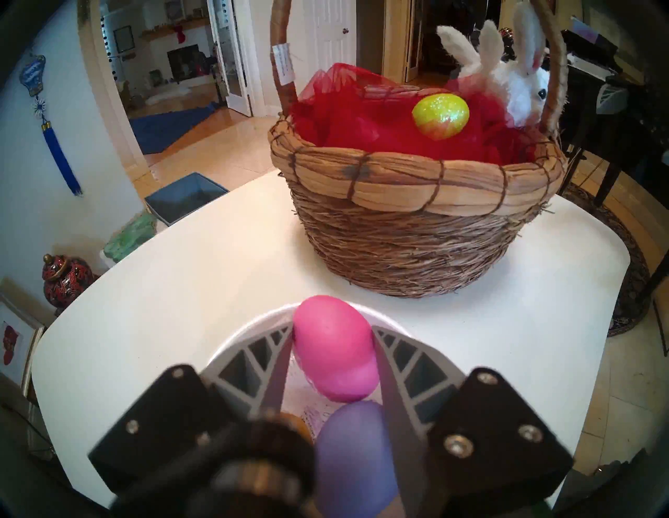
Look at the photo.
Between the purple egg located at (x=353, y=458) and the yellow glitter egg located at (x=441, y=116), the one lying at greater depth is the yellow glitter egg.
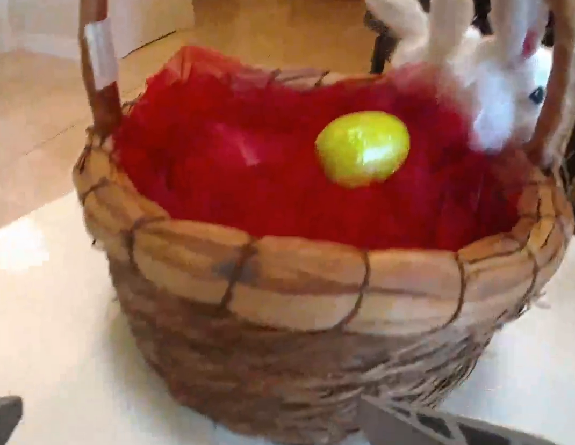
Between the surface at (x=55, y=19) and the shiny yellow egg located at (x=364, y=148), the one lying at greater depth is the surface at (x=55, y=19).
